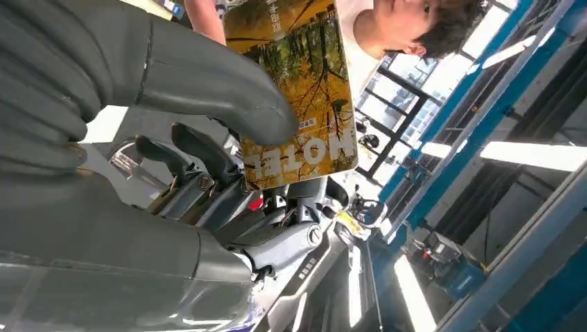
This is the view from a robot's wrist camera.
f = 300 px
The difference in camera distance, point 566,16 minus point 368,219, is ninety-four centimetres.
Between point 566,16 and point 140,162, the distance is four hundred twenty-nine centimetres.
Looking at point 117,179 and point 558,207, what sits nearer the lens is point 117,179.
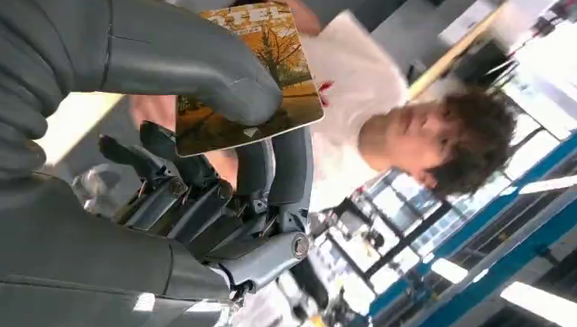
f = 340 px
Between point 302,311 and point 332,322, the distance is twenty-nine centimetres.
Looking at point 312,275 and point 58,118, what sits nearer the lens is point 58,118.
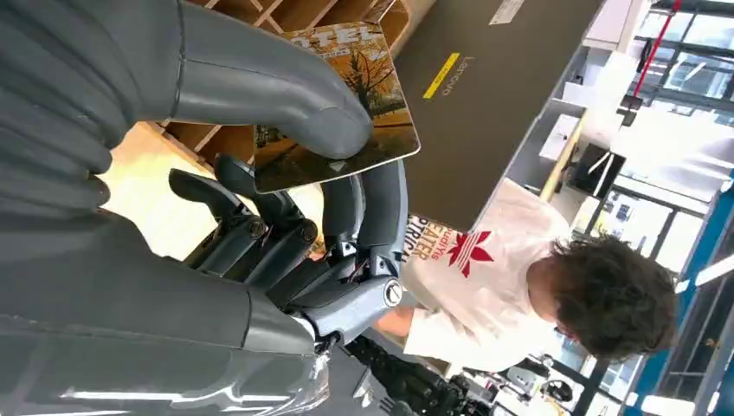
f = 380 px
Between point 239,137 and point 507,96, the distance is twenty-six centimetres.
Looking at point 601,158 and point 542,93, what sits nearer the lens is point 542,93.
